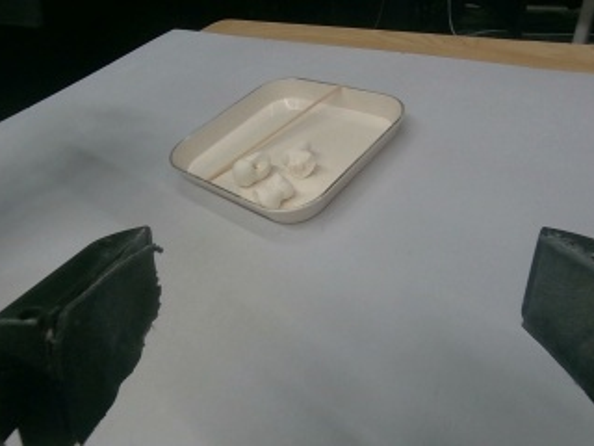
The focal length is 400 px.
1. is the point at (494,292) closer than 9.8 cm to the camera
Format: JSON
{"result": false}
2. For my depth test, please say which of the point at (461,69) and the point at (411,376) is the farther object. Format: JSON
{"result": "point at (461,69)"}
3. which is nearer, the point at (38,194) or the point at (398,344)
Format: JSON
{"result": "point at (398,344)"}
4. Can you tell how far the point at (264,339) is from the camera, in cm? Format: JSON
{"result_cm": 21.1}
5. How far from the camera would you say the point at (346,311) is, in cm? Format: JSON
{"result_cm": 21.4}
